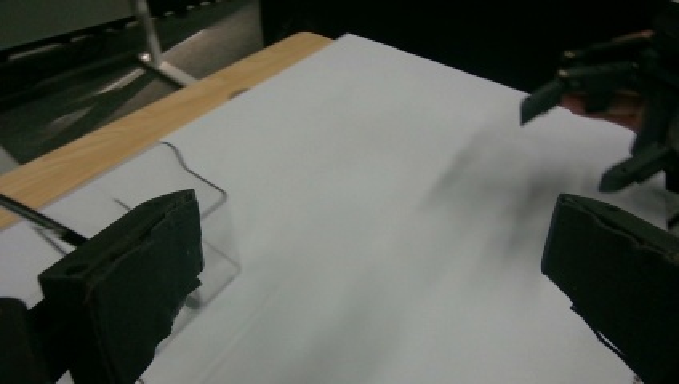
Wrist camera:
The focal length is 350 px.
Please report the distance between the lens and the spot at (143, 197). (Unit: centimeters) 23.4
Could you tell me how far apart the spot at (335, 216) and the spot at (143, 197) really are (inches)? 6.4
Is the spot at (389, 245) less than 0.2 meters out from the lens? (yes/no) no
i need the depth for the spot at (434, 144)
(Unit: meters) 0.420
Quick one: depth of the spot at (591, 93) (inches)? 11.2
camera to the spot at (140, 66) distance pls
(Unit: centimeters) 170.1
